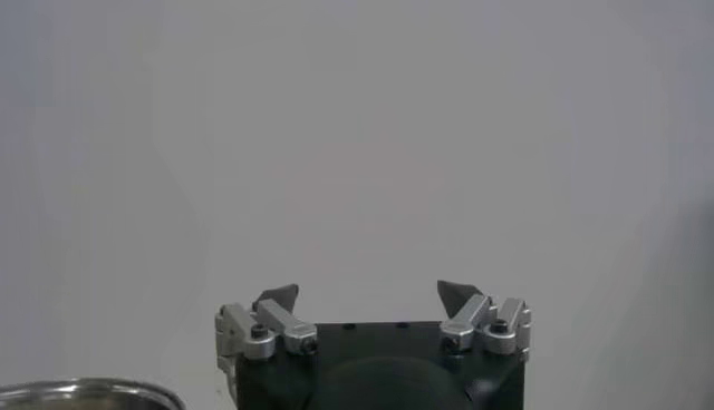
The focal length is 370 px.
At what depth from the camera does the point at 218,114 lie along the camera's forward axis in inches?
24.23

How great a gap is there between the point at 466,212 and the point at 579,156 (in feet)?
0.602

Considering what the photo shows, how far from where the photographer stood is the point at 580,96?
546 mm

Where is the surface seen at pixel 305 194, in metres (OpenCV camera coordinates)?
(-0.088, -0.028, 0.597)

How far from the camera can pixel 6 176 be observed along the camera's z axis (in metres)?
0.643

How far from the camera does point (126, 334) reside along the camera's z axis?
62.4 cm

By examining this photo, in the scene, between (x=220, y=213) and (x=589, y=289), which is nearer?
(x=589, y=289)

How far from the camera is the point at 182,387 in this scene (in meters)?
0.600

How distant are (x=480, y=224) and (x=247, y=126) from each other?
1.338 feet

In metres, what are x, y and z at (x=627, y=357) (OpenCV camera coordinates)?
(0.376, 0.204, 0.510)

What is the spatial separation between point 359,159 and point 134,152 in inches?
15.30

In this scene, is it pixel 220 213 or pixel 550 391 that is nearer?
pixel 550 391

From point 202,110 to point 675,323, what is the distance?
783 millimetres

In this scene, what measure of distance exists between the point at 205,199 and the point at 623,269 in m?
0.651

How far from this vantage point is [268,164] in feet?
1.999

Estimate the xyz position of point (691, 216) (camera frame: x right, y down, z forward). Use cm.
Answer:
(46.8, 0.7, 51.3)

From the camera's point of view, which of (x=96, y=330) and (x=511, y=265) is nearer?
(x=511, y=265)

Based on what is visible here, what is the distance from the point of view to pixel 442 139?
22.47 inches

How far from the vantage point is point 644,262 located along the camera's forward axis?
0.517 metres

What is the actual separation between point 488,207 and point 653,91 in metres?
0.292

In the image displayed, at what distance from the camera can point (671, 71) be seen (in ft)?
1.743
